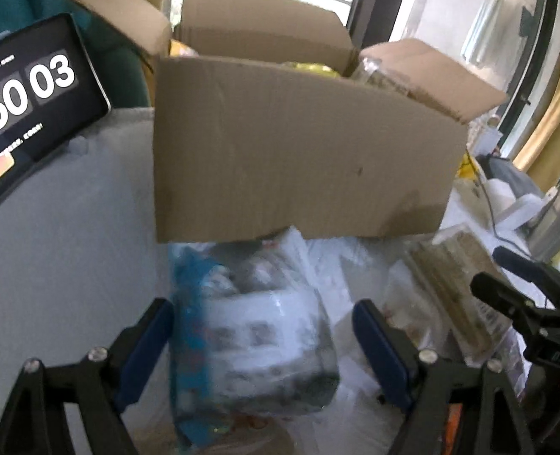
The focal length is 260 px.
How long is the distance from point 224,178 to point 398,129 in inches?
4.78

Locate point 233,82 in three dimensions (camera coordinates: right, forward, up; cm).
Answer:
(-2.2, 11.2, 7.1)

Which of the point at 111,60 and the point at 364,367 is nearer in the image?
the point at 364,367

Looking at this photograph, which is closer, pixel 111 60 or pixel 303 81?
pixel 303 81

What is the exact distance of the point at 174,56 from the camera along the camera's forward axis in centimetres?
9.7

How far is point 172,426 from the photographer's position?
0.10 meters

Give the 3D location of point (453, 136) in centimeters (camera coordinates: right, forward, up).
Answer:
(15.4, 18.2, 8.0)

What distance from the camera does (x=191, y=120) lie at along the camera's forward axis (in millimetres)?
115

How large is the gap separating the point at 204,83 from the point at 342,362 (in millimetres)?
185

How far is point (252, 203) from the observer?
6.01 inches

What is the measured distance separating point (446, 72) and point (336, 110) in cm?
25.6

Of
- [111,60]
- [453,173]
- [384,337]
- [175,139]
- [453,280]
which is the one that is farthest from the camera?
[111,60]

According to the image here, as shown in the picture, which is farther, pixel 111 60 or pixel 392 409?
pixel 111 60

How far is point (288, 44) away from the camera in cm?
30.2

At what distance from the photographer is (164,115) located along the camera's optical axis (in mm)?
109

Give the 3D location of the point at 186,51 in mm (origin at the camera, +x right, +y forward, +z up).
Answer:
(-86, 196, 171)

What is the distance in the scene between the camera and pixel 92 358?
6.1 cm

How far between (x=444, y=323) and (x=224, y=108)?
0.693 ft

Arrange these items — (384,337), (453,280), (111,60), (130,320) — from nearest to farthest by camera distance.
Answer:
(384,337) → (130,320) → (453,280) → (111,60)

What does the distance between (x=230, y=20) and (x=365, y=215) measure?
1.011 ft

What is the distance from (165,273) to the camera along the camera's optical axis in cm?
16.7

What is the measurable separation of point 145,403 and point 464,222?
41.5 centimetres

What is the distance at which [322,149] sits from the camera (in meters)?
0.15
